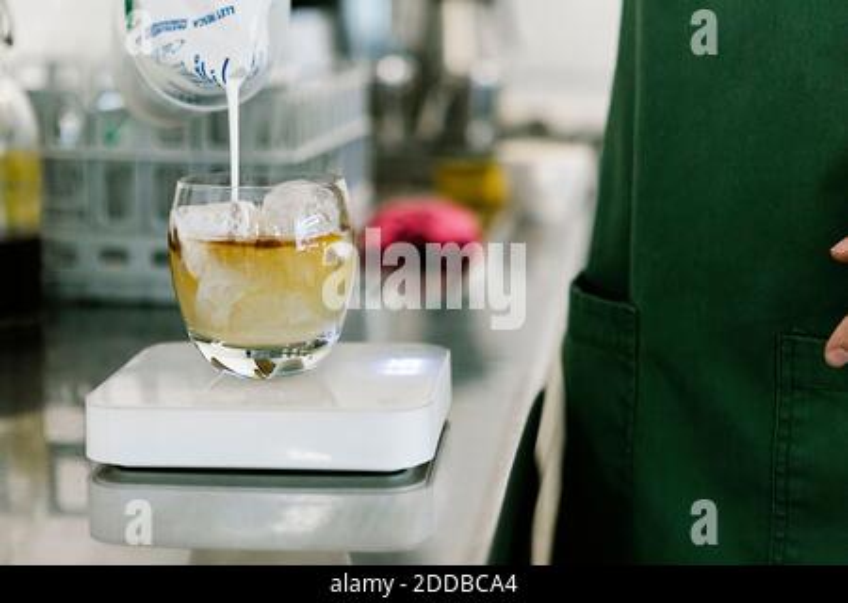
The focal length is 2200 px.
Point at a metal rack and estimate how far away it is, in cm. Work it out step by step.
Pixel: (151, 161)
Opposite edges: (46, 221), (366, 108)
Apparent size = √((366 − 46)² + (221 − 108)²) = 339 px
Physical size ≈ 23.1 cm
Depth = focal length × physical size ÷ apparent size = 2200 × 23.1 ÷ 339 = 149.9 cm
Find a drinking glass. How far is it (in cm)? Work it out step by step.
Pixel: (262, 270)
Opposite edges: (249, 179), (277, 374)
Apparent size = √((277 − 249)² + (374 − 179)²) = 197 px
Physical size ≈ 9.3 cm
Depth = focal length × physical size ÷ apparent size = 2200 × 9.3 ÷ 197 = 103.9 cm
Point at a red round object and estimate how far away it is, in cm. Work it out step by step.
Pixel: (426, 223)
Opposite edges: (372, 221), (479, 225)
Apparent size = √((479 − 372)² + (225 − 221)²) = 107 px
Physical size ≈ 8.3 cm
Depth = focal length × physical size ÷ apparent size = 2200 × 8.3 ÷ 107 = 170.7 cm
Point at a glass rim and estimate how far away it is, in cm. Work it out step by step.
Pixel: (255, 179)
Opposite edges: (178, 181), (343, 178)
Apparent size = √((343 − 178)² + (181 − 178)²) = 165 px
Physical size ≈ 8.1 cm
Depth = focal length × physical size ÷ apparent size = 2200 × 8.1 ÷ 165 = 108.0 cm
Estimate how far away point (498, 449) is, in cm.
110.1
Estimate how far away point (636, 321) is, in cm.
124.4
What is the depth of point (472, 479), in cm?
104.5
